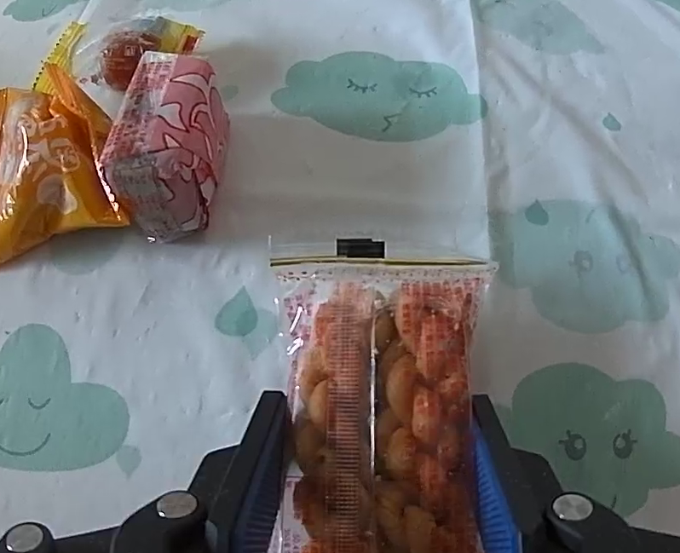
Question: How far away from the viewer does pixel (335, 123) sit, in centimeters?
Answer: Approx. 17.0 cm

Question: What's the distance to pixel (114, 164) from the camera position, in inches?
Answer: Approx. 4.9 in

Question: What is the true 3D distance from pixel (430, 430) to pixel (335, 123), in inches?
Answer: Approx. 4.3 in

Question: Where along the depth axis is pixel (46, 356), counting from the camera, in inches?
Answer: Approx. 5.4 in

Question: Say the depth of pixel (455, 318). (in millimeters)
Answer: Approx. 117 mm

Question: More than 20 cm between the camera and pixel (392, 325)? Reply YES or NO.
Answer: NO

